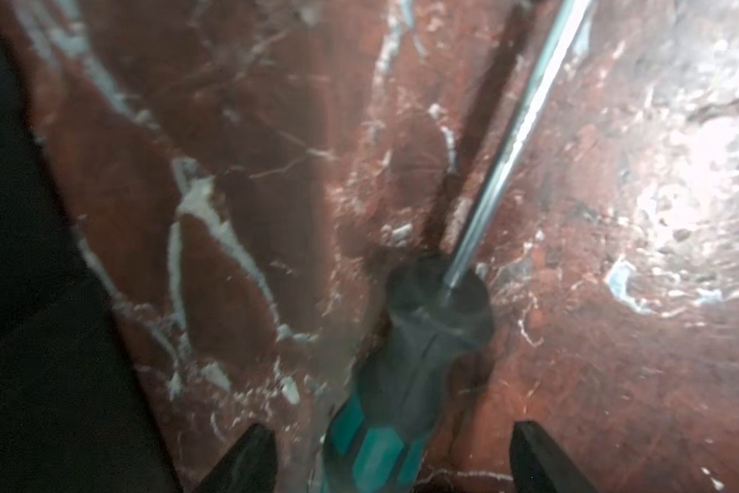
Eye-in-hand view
Input: Give the straight-line distance between the blue-handled screwdriver at x=380, y=429 and the tool tip. Give it in millimeters.
Output: ~4 millimeters
